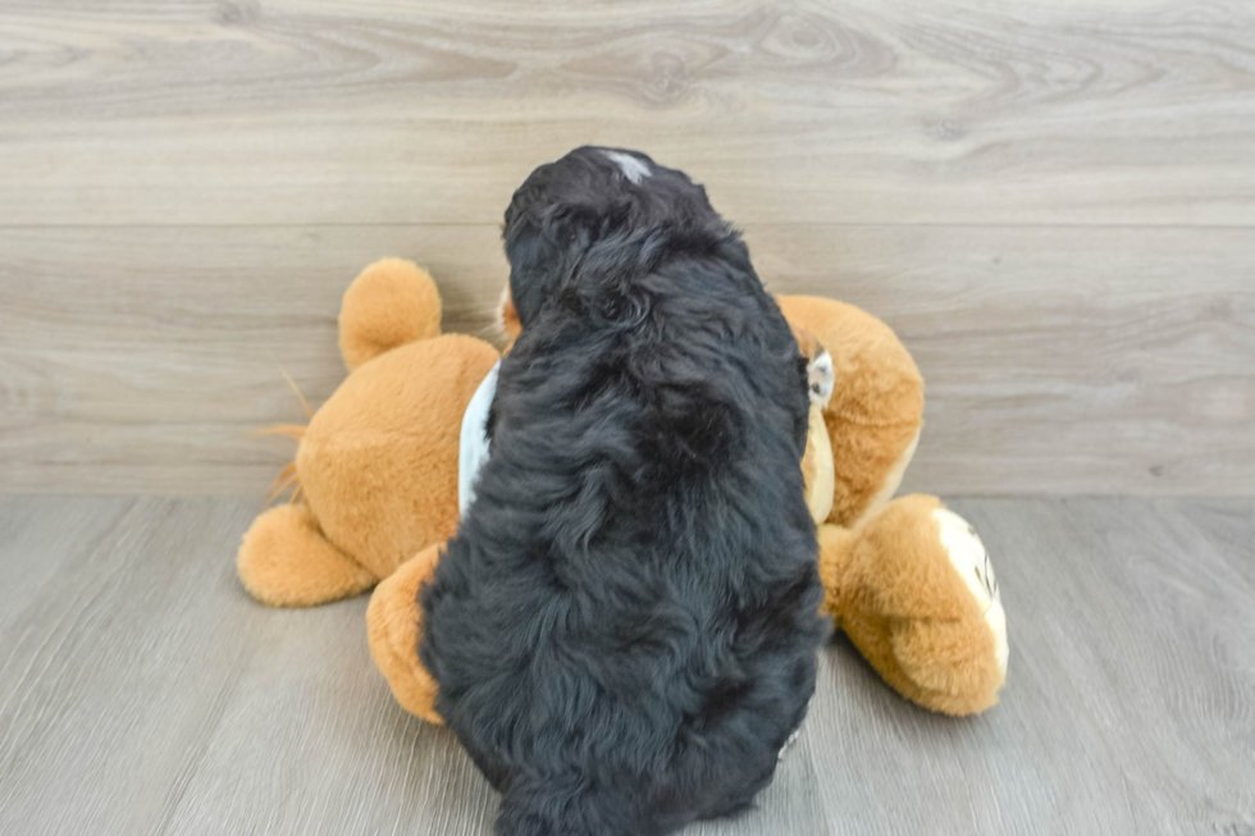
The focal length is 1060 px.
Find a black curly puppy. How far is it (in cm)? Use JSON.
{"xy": [630, 521], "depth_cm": 44.0}
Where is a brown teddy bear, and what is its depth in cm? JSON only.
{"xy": [436, 451], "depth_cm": 60.0}
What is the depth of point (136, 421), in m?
0.741
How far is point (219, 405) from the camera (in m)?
0.733
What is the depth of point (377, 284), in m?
0.656
